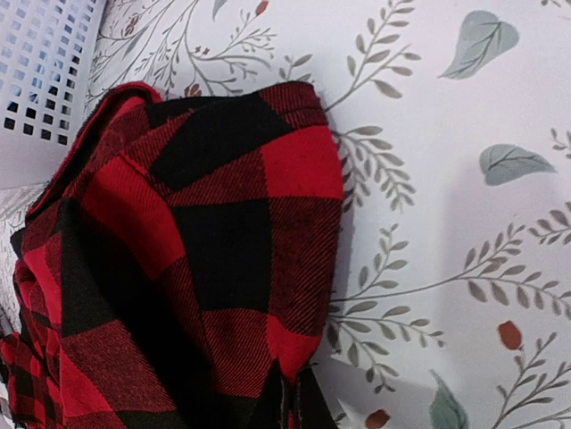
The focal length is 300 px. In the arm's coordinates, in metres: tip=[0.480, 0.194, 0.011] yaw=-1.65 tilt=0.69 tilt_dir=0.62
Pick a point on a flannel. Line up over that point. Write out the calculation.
Flannel: at (175, 248)
Going straight down, the gripper lands at: (296, 365)
Gap right in the picture ~ -0.035 m
Gap up in the picture ~ 0.041 m
Picture right, in the arm's axes = (cos(yaw), sin(yaw)) = (cos(-1.65), sin(-1.65)) = (-0.079, -0.997)
Picture up, in the arm's axes = (-sin(yaw), cos(yaw)) = (0.997, -0.079)
Move = gap right * picture right + gap up * picture up = -0.035 * (-0.079, -0.997) + 0.041 * (0.997, -0.079) = (0.044, 0.032) m
New position = tip + move = (0.480, 0.194) + (0.044, 0.032) = (0.524, 0.226) m
Length of the move = sqrt(0.044**2 + 0.032**2) = 0.054 m
Lined up before moving (within 0.02 m)? 0.054 >= 0.02, so no
